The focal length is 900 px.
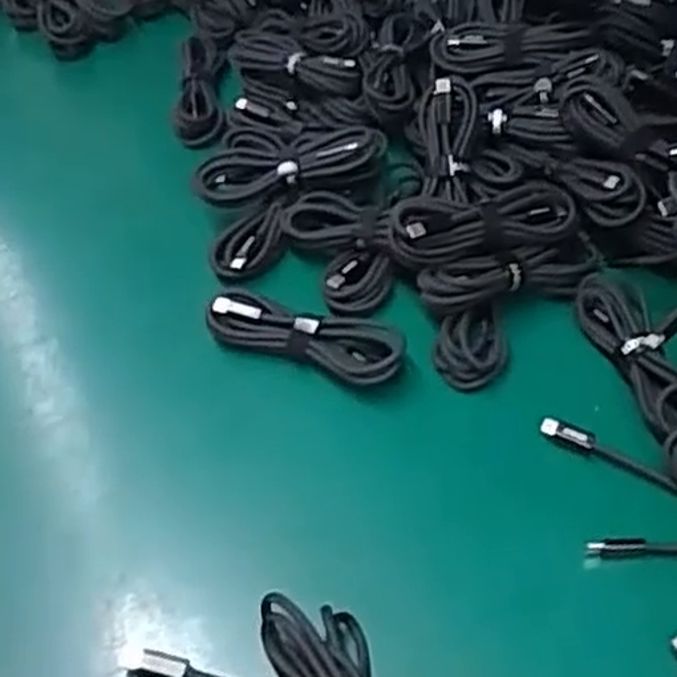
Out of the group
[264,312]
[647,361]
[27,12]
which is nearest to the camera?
[647,361]

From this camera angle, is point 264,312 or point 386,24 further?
point 386,24

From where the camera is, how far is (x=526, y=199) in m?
0.50

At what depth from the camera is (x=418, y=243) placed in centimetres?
47.2

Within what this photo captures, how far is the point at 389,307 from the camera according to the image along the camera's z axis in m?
0.50

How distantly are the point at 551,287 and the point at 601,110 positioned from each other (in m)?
0.11

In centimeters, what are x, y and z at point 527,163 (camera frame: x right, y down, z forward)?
(11.4, -10.6, 52.8)

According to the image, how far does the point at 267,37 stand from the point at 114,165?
258 millimetres

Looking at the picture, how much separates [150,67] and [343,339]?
39.6 cm

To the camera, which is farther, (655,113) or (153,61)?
(153,61)

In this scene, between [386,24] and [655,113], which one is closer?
[655,113]

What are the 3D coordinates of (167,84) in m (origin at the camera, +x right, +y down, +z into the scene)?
(-0.143, -0.217, 0.774)

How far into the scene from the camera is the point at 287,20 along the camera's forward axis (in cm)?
67.3

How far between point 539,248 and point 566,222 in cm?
2.4

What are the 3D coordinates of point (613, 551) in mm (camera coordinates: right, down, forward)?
(124, 95, 405)

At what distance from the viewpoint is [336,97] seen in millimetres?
589

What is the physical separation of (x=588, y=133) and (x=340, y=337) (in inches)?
7.39

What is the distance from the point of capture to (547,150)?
1.715ft

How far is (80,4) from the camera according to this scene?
718mm

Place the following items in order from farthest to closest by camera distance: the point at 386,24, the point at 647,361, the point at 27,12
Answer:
the point at 27,12 > the point at 386,24 > the point at 647,361

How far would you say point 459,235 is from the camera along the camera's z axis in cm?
48.2

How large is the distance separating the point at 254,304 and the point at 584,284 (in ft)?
0.60

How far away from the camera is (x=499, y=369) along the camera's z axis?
46.9 centimetres
